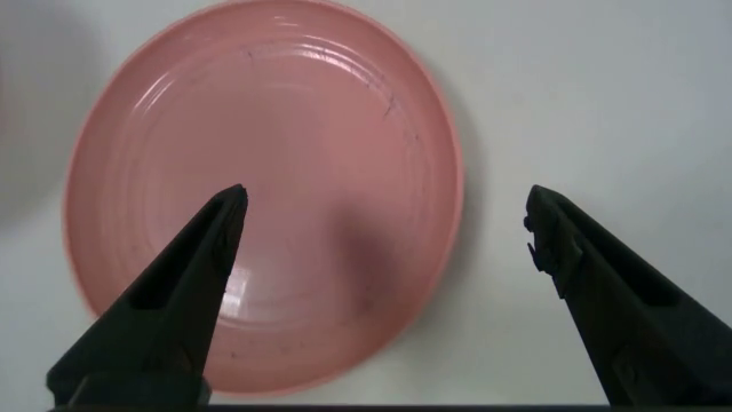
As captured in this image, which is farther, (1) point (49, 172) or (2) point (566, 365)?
(1) point (49, 172)

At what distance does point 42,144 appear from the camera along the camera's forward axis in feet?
0.632

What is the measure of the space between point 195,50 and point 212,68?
10 millimetres

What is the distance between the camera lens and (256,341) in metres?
0.158

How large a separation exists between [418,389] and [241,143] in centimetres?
13.3

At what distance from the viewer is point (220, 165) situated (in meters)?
0.178

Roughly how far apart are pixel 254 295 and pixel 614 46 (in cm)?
19.7

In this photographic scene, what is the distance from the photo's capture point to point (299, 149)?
0.175 m

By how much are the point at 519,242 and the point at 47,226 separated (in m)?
0.221

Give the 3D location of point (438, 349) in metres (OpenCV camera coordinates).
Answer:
(0.031, 0.057, 0.149)

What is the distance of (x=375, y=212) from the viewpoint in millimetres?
162

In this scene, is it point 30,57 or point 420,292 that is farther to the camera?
point 30,57

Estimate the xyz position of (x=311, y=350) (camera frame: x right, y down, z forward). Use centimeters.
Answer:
(-2.1, 6.0, 15.4)

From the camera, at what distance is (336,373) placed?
14.3 cm

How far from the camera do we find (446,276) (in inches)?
6.09

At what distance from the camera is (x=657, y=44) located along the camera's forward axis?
0.166 metres

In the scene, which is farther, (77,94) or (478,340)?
(77,94)

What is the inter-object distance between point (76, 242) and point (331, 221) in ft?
0.362

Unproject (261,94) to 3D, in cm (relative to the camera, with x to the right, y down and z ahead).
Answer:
(-4.8, -5.3, 17.8)

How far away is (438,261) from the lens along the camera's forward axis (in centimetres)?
14.2

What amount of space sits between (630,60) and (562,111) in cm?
4.0
